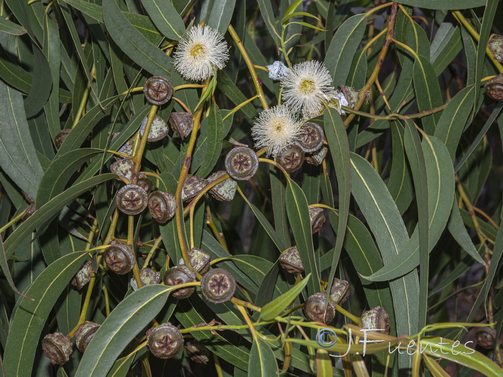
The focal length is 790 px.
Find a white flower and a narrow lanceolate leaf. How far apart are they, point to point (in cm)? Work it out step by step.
White flower: pixel (307, 87), depth ≈ 50.2 cm
Narrow lanceolate leaf: pixel (386, 242), depth ≈ 49.7 cm
Offset in the image plane ≈ 10.9 cm
Depth offset = 50.2 − 49.7 = 0.5 cm
Total distance = √(offset in the image plane² + depth offset²) = √(10.9² + 0.5²) = 10.9 cm
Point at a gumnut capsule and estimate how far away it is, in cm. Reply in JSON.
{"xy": [164, 340], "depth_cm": 45.5}
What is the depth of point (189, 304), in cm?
52.0
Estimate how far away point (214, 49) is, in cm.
49.1
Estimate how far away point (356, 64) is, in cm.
59.2
